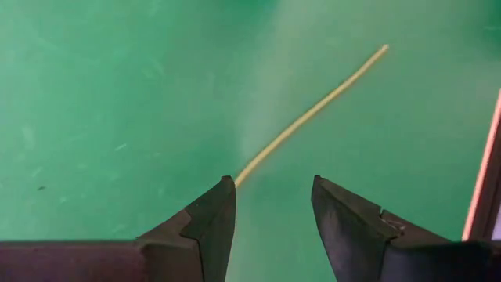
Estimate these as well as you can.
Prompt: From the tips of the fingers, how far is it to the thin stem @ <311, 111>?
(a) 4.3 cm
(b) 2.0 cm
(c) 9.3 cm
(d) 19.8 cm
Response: c

